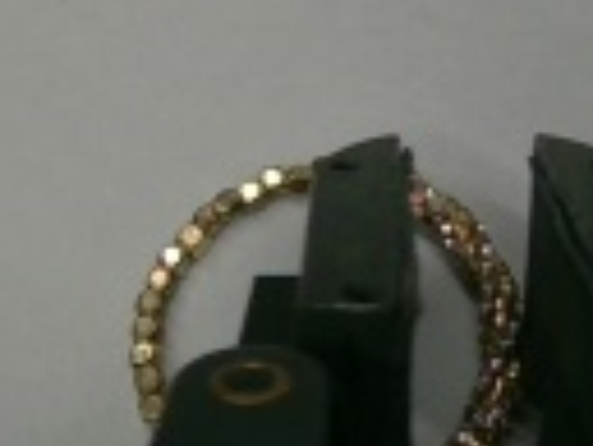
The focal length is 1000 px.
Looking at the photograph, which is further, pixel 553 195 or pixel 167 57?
pixel 167 57

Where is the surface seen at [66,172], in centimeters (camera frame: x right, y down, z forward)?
(-2.8, -0.6, 12.5)

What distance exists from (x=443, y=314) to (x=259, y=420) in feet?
0.17

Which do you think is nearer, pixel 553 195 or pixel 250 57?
pixel 553 195

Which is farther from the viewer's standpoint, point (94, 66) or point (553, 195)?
point (94, 66)

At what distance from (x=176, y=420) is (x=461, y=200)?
0.195ft

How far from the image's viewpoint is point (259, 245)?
4.66 inches

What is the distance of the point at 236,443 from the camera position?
6.4cm

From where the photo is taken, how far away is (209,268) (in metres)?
0.12

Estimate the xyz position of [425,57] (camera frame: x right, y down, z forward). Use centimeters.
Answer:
(1.6, -2.1, 12.5)

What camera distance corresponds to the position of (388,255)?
78 millimetres

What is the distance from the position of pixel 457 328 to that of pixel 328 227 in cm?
3.5

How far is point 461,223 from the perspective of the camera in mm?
110

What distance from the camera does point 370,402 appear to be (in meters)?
0.07

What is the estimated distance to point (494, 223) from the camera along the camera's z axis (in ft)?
0.38

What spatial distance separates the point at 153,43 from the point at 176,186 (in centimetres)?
2.1

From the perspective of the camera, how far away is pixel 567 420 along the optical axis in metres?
0.08
